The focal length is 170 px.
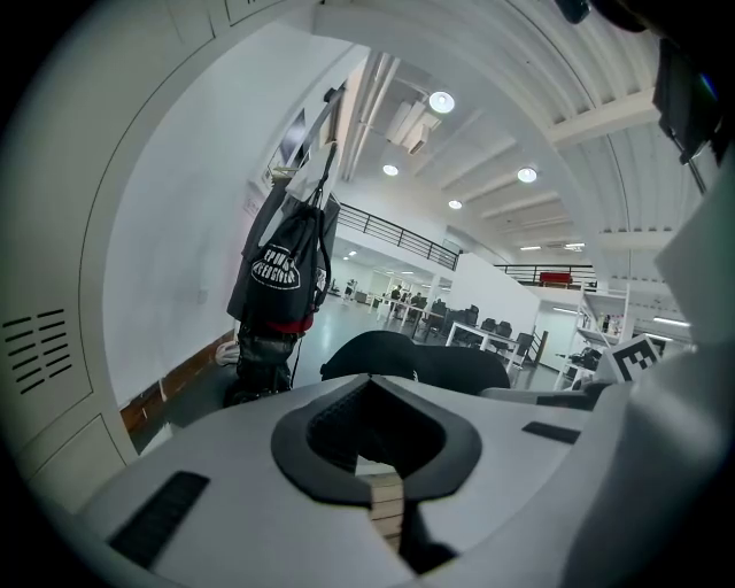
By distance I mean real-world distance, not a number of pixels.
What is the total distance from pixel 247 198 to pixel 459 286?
749.7 cm

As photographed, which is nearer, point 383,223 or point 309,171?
point 309,171

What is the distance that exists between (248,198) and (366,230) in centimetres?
592.3

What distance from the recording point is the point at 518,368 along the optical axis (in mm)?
3716

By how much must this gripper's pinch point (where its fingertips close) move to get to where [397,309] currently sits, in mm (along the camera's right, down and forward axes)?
(1176, 683, 6605)

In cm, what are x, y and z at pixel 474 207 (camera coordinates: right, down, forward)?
(504.1, -394.1, 695.5)

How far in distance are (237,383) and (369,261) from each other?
722.4 centimetres

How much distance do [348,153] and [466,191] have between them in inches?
201.89

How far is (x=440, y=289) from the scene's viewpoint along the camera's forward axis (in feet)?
25.319

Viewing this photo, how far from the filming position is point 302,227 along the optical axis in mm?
602

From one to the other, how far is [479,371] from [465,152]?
6.818 metres

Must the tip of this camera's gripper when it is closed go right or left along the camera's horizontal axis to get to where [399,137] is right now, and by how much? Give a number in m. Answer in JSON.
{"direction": "right", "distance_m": 0.876}

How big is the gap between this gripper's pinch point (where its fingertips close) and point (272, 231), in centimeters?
97.1

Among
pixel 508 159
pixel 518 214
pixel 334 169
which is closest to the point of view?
pixel 334 169

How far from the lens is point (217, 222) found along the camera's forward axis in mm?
778

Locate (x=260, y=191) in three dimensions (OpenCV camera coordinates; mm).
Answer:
(-820, -760, 1091)

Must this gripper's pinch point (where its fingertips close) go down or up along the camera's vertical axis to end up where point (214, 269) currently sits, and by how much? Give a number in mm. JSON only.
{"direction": "up", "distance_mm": 191}

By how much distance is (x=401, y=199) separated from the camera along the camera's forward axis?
21.829 ft

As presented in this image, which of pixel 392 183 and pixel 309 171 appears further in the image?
pixel 392 183

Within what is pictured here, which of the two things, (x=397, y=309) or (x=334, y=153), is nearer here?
(x=334, y=153)

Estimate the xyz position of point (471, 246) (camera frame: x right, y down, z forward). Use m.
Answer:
(5.115, -2.199, 7.691)

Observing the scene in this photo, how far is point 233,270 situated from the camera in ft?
3.858

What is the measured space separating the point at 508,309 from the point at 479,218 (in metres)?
4.622

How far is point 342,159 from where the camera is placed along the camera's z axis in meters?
4.924

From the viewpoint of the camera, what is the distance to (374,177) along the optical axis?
627.8 cm

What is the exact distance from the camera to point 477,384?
6.56 inches

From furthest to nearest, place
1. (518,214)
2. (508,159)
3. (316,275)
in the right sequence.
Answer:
(518,214), (508,159), (316,275)
